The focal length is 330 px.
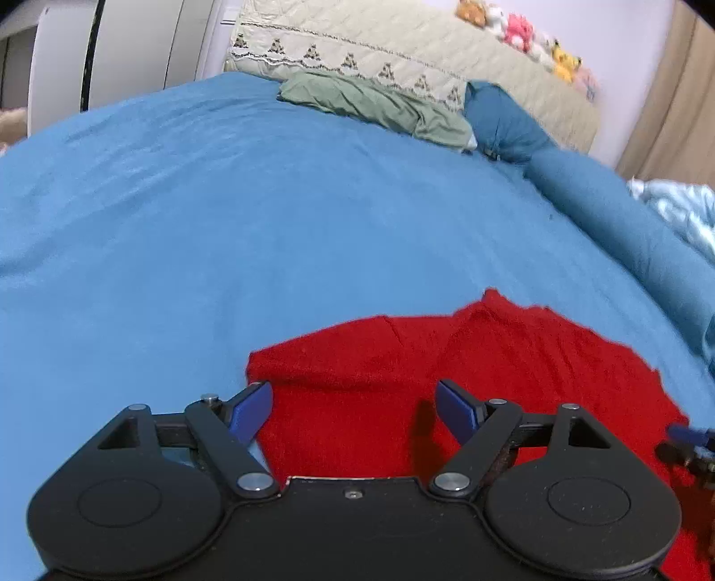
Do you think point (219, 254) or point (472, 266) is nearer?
point (219, 254)

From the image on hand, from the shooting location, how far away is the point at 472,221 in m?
0.43

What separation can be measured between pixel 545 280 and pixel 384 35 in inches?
48.24

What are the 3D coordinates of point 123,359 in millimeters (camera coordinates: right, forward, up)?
(-108, 127, -26)

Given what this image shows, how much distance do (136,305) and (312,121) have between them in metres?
0.65

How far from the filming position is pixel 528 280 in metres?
0.34

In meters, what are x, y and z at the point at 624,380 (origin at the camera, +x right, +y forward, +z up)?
(0.274, 0.243, -0.076)

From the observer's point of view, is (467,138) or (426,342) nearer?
(426,342)

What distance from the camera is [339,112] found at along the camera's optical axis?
0.84 m

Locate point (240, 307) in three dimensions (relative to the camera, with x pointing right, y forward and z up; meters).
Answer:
(-0.063, 0.180, -0.001)

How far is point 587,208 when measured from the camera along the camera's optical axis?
0.70 meters

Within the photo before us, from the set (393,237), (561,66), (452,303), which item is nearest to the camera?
(452,303)

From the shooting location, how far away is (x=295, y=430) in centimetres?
13.5

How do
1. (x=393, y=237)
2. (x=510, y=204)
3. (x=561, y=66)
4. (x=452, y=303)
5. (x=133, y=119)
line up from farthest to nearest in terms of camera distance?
1. (x=561, y=66)
2. (x=510, y=204)
3. (x=133, y=119)
4. (x=393, y=237)
5. (x=452, y=303)

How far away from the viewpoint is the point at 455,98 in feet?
3.77

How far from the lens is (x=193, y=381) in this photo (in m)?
0.14

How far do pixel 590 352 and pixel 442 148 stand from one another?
2.658ft

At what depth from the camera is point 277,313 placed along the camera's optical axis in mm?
185

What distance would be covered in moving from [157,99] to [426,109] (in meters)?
0.78

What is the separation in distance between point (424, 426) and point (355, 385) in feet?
0.13

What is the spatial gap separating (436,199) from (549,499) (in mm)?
460

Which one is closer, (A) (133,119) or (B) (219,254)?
(B) (219,254)

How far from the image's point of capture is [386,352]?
0.610 ft
